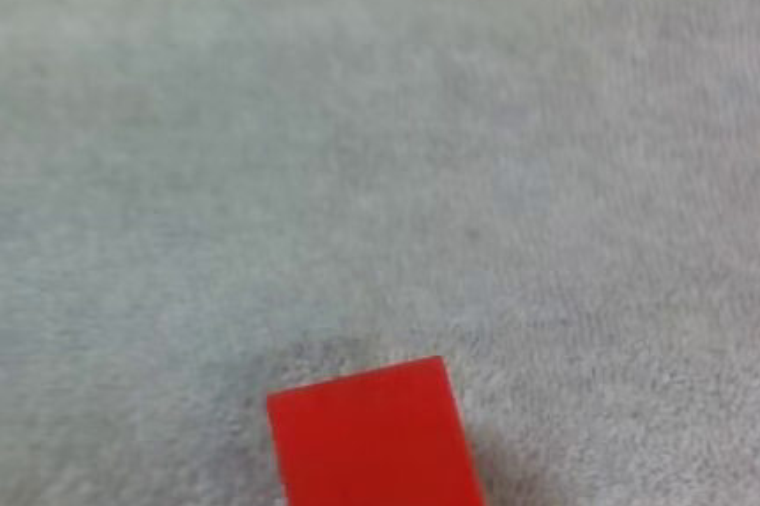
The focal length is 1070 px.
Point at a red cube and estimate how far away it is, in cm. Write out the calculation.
Pixel: (370, 444)
Edges: (287, 496), (469, 450)
Span in the image = √((469 - 287)² + (496 - 450)²) = 188 px
True span ≈ 3.4 cm
Depth = focal length · true span / span in the image = 1070 · 3.4 / 188 = 19.4 cm
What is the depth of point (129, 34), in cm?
26.4
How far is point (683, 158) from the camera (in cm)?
25.2
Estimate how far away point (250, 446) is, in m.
0.234
